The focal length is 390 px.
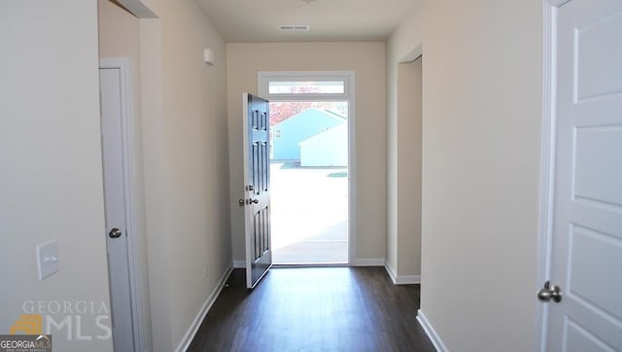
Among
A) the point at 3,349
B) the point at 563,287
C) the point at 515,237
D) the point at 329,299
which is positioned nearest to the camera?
the point at 3,349

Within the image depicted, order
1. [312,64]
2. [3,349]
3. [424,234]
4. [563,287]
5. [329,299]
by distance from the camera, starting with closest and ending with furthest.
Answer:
[3,349]
[563,287]
[424,234]
[329,299]
[312,64]

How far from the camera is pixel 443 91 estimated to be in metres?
2.70

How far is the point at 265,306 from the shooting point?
3670mm

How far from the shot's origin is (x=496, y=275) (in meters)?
1.94

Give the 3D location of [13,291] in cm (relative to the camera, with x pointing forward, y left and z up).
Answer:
(120, 91, -35)

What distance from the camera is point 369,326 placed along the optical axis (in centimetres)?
325

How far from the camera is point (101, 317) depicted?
1.60 m

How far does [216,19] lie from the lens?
3.81 metres

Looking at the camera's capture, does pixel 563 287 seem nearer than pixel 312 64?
Yes

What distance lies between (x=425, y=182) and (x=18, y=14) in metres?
2.75

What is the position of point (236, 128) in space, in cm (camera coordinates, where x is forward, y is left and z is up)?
(480, 91, 58)

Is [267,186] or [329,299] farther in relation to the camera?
[267,186]

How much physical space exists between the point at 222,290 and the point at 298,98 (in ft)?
7.77

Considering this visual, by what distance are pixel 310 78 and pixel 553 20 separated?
346 centimetres

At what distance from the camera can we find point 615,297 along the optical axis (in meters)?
1.24

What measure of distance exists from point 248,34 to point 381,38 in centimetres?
154

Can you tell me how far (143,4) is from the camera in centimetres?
227

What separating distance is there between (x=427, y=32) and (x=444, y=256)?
1.72m

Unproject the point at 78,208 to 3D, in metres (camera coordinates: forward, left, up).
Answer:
(1.49, 0.89, -0.12)

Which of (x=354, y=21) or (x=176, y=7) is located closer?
(x=176, y=7)

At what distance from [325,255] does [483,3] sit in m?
3.83

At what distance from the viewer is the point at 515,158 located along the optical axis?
1.74 metres
